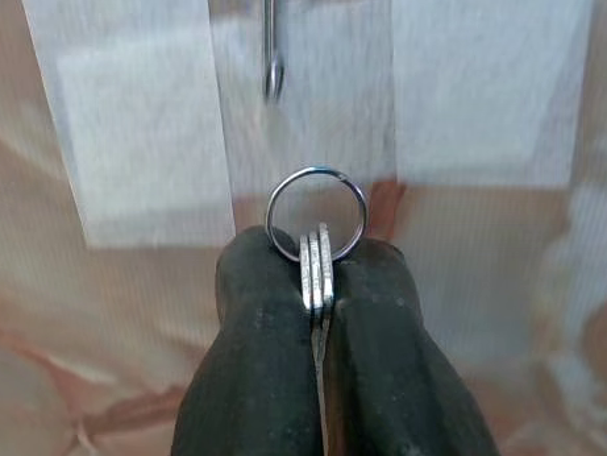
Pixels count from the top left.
Q1. Depth of point 117,394 from the viewer?
A1. about 13.2 cm

Q2. camera to point 252,137 distance pls
A2. about 10.1 cm

Q3. What's the depth of point 133,207 in this frame?
A3. about 10.7 cm

Q4. depth of point 427,94
A4. about 9.8 cm

Q5. Could you work out the distance between point 117,394 and point 252,137?
A5. about 7.7 cm

Q6. What's the range from the camera to point 514,45?
A6. about 9.4 cm

